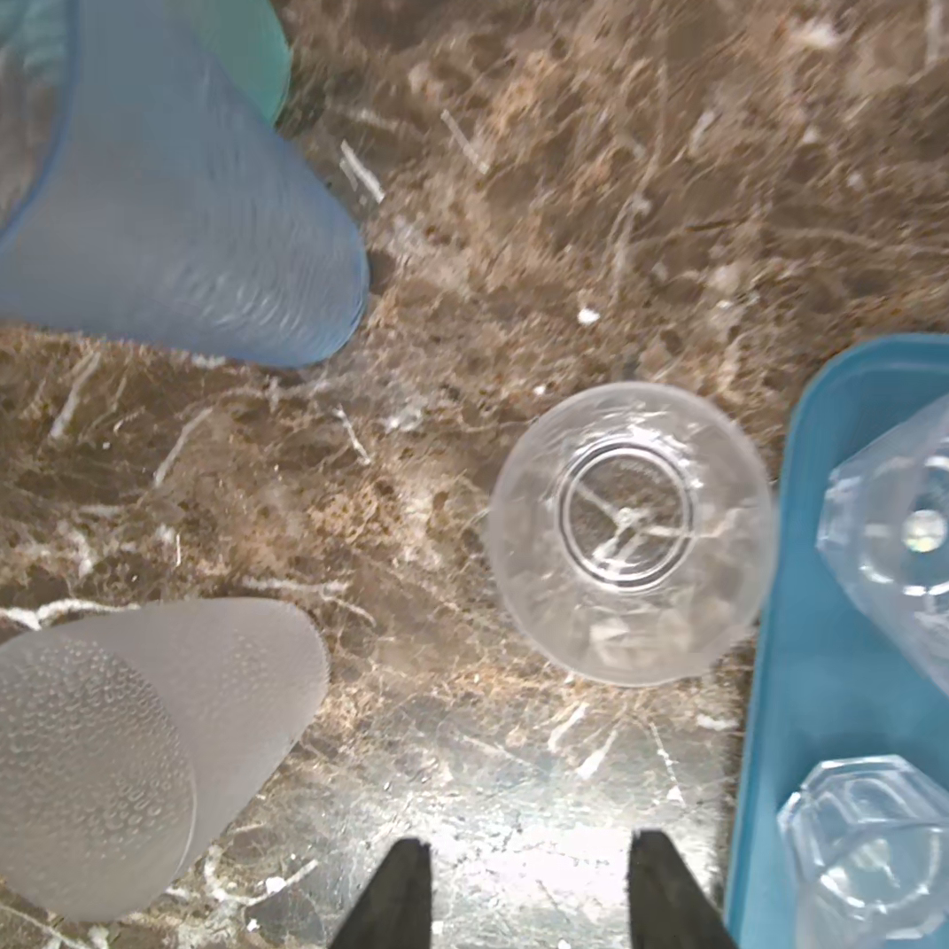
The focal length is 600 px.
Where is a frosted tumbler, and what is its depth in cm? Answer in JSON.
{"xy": [127, 721], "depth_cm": 15.8}
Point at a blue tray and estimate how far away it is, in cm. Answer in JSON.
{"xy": [842, 699], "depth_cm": 22.1}
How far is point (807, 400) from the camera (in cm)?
20.7
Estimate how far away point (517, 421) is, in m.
0.235
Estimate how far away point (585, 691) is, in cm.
24.0
